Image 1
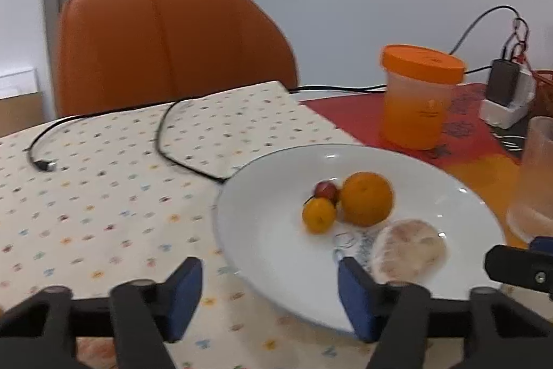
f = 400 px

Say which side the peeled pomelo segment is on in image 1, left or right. right
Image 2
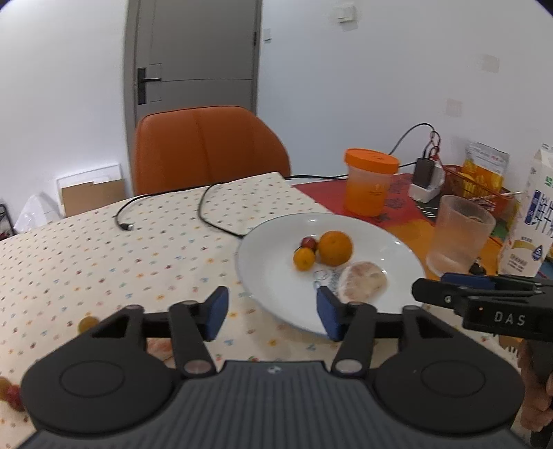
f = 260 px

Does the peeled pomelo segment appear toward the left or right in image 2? right
